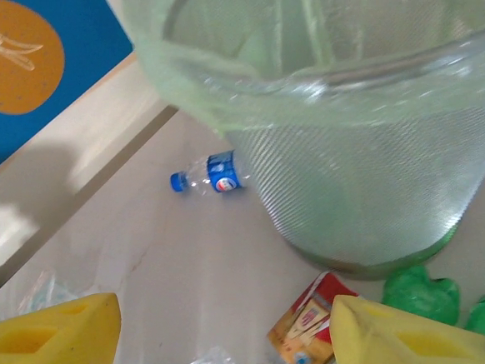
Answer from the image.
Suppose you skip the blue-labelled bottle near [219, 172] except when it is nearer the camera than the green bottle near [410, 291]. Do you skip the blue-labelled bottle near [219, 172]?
yes
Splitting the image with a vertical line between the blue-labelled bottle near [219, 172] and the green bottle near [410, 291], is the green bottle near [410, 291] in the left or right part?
right
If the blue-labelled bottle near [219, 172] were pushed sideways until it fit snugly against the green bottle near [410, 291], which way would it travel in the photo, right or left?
right
